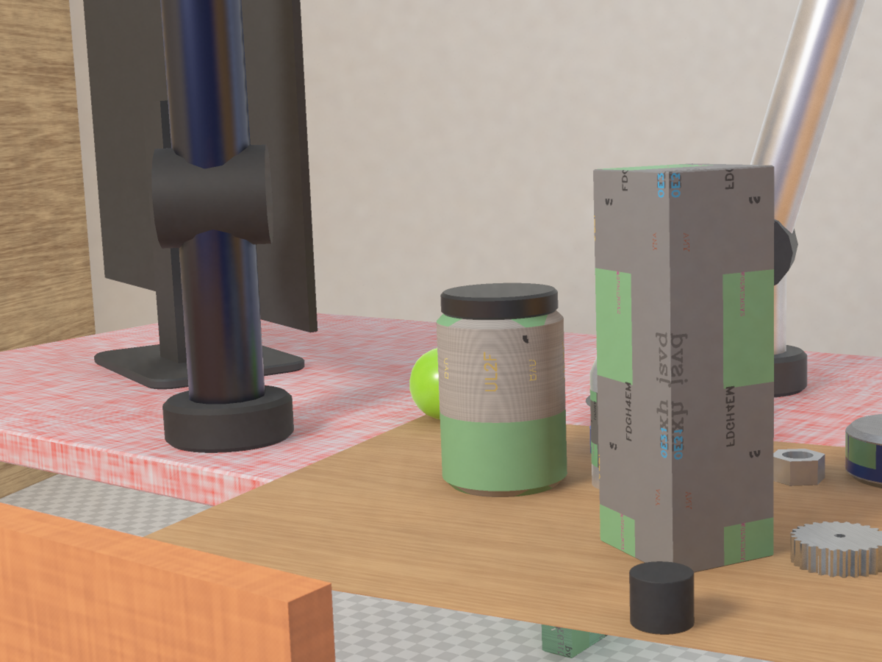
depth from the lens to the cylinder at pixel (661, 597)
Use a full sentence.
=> From where the picture was taken, the cylinder at pixel (661, 597) is about 63.8 centimeters away.
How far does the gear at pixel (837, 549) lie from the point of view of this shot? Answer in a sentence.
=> The camera's distance to the gear at pixel (837, 549) comes out to 71.0 centimeters.
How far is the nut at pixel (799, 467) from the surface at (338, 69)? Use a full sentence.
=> Measured in 3D, the distance from the nut at pixel (799, 467) to the surface at (338, 69) is 305.2 centimeters.
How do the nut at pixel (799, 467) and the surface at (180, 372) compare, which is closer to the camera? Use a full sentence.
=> Depth-wise, of the nut at pixel (799, 467) and the surface at (180, 372), the nearer is the nut at pixel (799, 467).
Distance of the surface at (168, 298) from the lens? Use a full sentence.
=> The camera sees the surface at (168, 298) at a depth of 138.6 centimeters.
